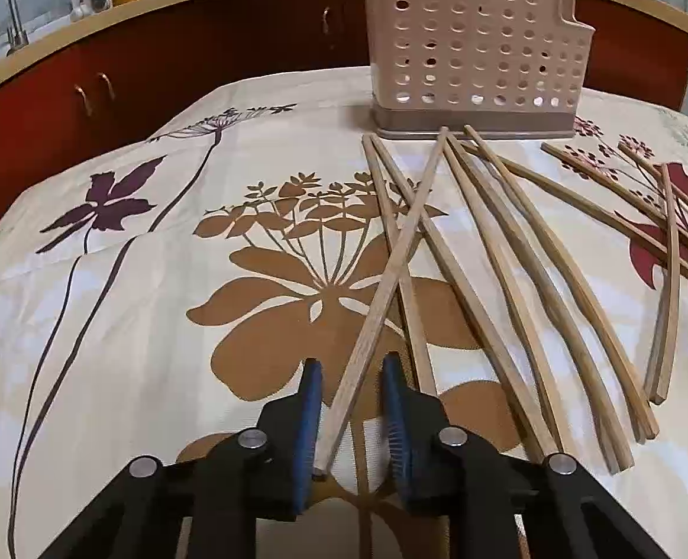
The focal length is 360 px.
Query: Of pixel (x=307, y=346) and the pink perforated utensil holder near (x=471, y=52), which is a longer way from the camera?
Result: The pink perforated utensil holder near (x=471, y=52).
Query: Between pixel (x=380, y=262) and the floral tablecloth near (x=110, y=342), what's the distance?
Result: Roughly 140 millimetres.
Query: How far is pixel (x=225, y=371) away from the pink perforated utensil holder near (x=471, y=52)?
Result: Roughly 249 millimetres.
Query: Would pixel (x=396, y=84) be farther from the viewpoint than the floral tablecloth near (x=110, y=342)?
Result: Yes.
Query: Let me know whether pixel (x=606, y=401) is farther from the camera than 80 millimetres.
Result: Yes.
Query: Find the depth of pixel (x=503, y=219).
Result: Roughly 184 millimetres.
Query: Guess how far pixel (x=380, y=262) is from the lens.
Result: Roughly 172 millimetres.
